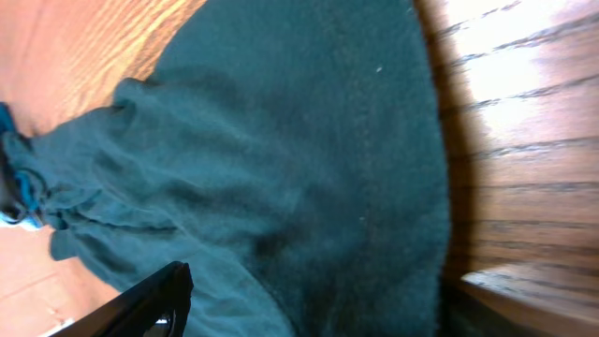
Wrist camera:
Please state the horizontal and vertical adjustment that aligns the gripper's axis with the dark garment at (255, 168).
Options: 1.7 centimetres to the left, 2.1 centimetres up | 1.7 centimetres to the left, 2.1 centimetres down
1.7 centimetres to the left, 2.1 centimetres up
How far forward is the dark garment, measured from the fingertips along where the gripper points?
Options: 3.7 centimetres | 2.0 centimetres
3.7 centimetres
